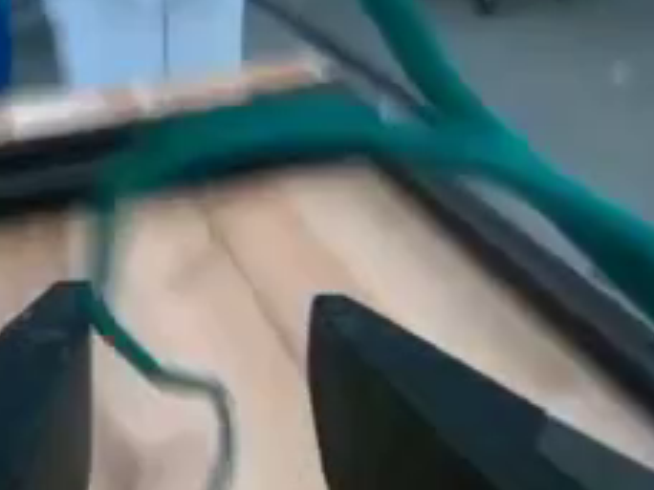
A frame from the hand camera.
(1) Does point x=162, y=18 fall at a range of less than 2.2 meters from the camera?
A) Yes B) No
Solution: A) Yes
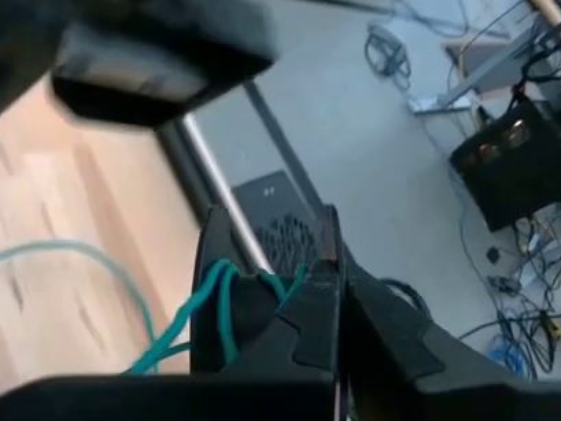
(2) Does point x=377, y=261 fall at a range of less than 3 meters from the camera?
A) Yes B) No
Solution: A) Yes
